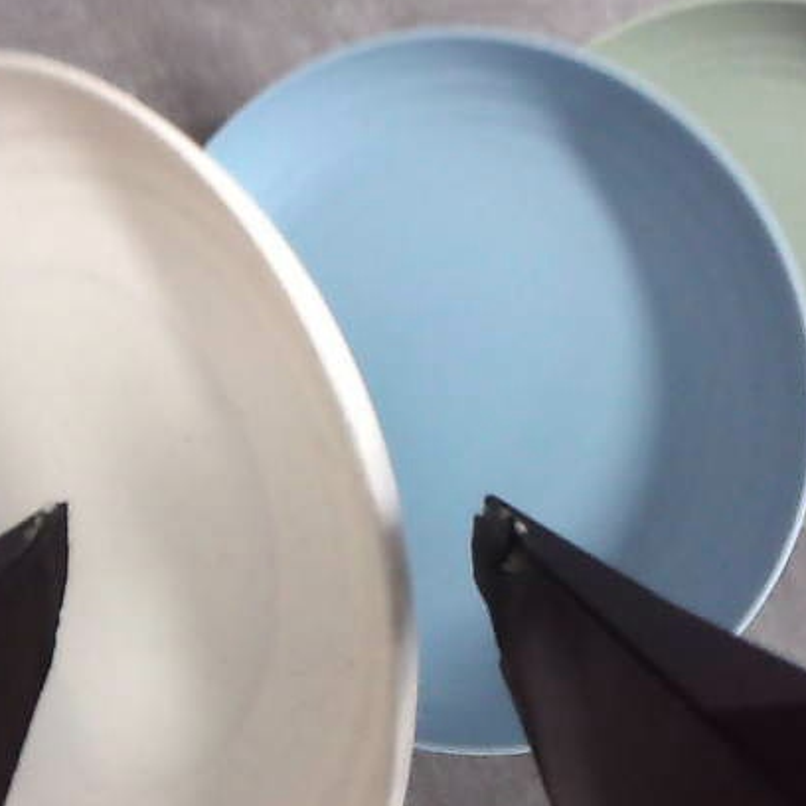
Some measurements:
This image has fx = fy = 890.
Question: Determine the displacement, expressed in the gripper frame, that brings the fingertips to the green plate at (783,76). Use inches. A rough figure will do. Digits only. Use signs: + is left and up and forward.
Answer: [-7, +2, +9]

